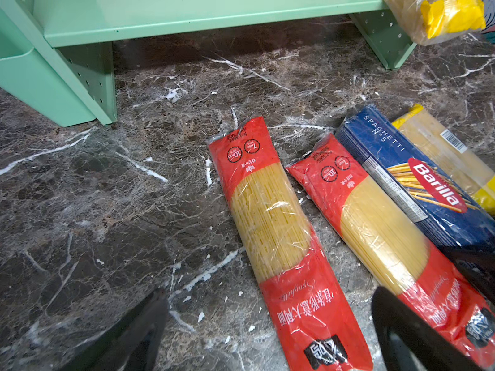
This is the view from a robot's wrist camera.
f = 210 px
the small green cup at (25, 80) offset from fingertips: Left 25.2 centimeters, up 7.6 centimeters and forward 18.0 centimeters.
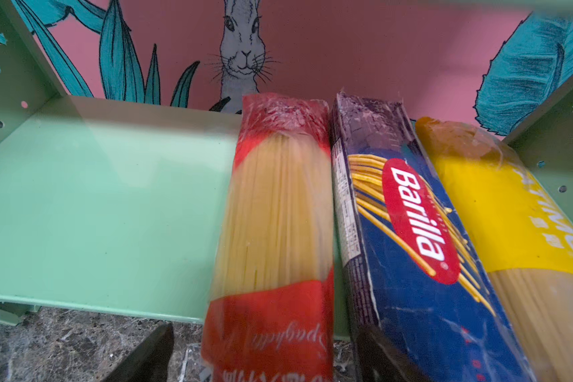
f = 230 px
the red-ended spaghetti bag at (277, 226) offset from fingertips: Right 0.8 centimeters, up 2.3 centimeters and forward 4.4 centimeters.
